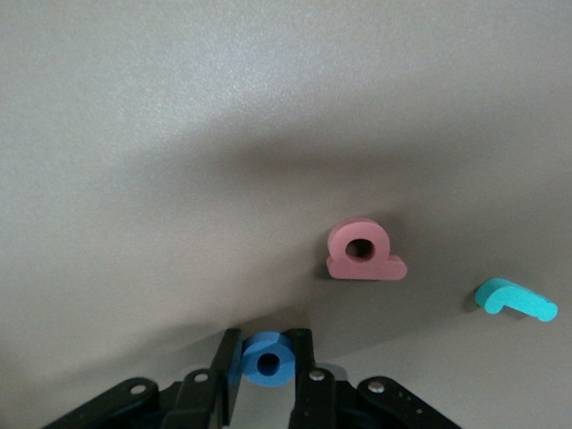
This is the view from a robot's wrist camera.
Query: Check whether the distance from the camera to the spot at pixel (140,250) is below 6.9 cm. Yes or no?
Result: no
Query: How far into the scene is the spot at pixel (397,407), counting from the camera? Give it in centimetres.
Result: 9.9 cm
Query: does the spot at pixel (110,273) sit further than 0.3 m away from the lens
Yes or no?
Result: no
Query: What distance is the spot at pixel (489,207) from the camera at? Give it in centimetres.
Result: 14.3 cm
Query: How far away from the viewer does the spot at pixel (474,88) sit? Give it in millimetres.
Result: 131 mm
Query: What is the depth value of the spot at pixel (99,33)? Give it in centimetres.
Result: 12.2 cm
